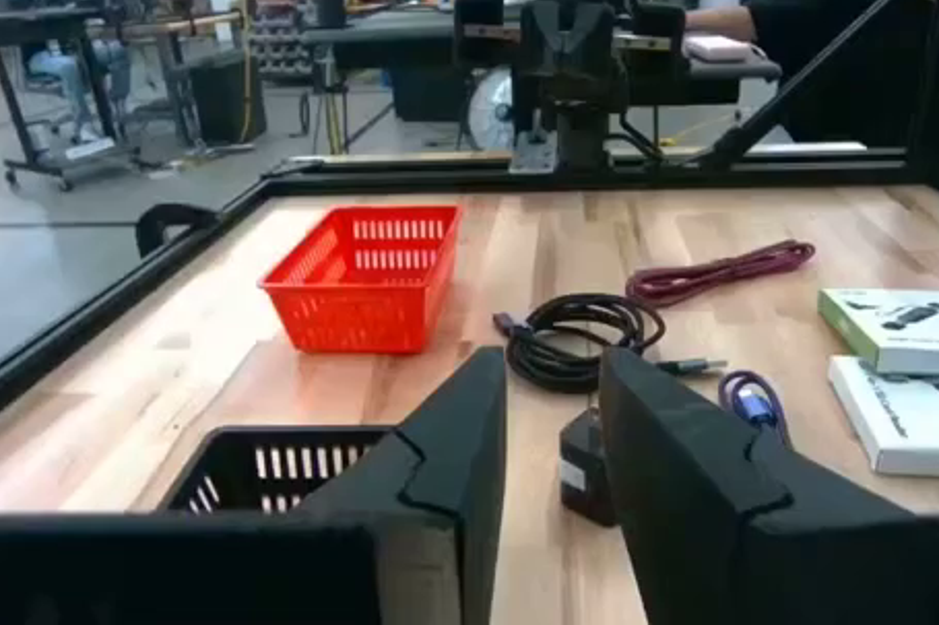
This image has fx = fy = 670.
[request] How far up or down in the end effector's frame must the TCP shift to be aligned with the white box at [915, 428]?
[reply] down: 12.4 centimetres
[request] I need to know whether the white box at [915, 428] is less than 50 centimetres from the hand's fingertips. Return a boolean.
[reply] true
